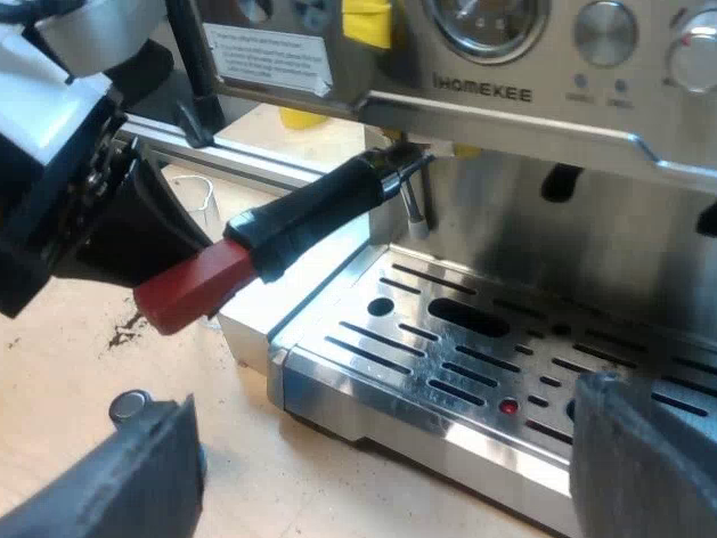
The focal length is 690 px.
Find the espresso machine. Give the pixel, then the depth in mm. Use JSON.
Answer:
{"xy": [507, 92], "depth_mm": 246}

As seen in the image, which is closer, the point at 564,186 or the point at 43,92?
the point at 43,92

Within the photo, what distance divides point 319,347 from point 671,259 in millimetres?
209

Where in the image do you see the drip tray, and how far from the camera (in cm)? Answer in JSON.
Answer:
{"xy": [473, 339], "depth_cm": 42.1}

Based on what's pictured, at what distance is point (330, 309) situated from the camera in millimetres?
462

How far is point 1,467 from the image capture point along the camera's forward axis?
18.63 inches

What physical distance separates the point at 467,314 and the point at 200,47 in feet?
0.733

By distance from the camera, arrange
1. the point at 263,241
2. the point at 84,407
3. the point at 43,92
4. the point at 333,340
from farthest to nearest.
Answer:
the point at 84,407 → the point at 333,340 → the point at 263,241 → the point at 43,92

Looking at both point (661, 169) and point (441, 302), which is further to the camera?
point (441, 302)

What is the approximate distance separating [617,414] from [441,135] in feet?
0.640

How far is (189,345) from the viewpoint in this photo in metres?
0.538

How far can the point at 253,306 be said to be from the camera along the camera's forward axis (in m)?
0.486

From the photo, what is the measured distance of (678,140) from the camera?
22.1 cm

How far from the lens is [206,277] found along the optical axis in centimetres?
28.9

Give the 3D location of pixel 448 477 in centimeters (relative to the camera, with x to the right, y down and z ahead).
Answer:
(5.3, 12.4, 41.2)

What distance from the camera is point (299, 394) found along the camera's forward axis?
43.8 centimetres

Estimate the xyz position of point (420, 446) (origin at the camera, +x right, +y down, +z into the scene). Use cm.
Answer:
(3.5, 10.0, 39.2)

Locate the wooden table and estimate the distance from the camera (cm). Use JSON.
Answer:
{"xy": [63, 373], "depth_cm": 53.7}

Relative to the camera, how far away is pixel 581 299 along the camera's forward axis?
1.408 ft

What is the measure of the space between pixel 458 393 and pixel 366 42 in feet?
0.682
